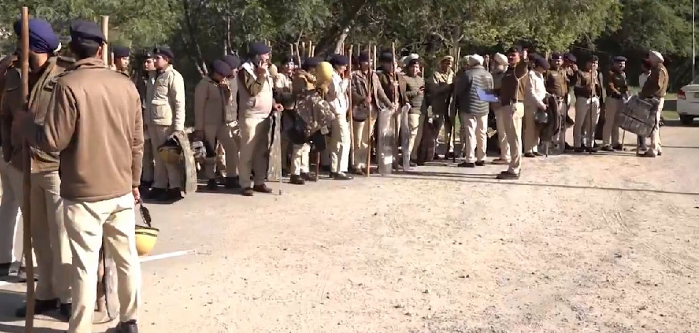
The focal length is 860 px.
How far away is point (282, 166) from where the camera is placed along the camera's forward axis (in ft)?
44.0

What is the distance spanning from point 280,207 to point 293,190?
1289mm

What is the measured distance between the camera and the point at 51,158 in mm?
6223

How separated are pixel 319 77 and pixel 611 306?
637 centimetres

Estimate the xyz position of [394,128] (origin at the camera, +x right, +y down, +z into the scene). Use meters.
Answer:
(0.73, -0.61, 13.95)

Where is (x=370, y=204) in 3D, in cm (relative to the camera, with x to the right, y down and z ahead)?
(27, 49, 1123)

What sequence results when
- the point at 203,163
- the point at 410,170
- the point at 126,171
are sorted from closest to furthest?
the point at 126,171 → the point at 203,163 → the point at 410,170

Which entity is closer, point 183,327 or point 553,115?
point 183,327

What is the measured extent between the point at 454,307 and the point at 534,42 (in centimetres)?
2351

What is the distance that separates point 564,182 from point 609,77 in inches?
186

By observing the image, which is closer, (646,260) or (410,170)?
(646,260)

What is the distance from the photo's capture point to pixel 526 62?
1331 centimetres

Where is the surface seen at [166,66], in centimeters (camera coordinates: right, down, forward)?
(-231, -126, 1091)

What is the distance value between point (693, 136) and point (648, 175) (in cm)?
721

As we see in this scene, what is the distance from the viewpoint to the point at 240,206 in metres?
11.1

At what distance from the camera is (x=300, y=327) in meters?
6.45

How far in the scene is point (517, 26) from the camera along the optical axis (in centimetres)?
2539

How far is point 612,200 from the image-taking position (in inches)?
456

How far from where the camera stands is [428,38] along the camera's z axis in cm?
2317

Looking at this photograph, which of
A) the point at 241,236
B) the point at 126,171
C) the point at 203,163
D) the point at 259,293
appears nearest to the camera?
the point at 126,171

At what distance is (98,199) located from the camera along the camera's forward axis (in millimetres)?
5406

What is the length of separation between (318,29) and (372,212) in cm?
877
